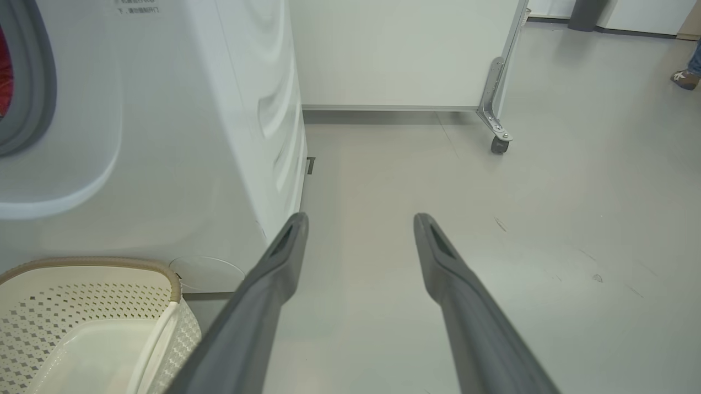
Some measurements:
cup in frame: no
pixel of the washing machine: column 190, row 136
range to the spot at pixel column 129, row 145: 10 inches
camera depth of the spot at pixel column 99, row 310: 15 inches
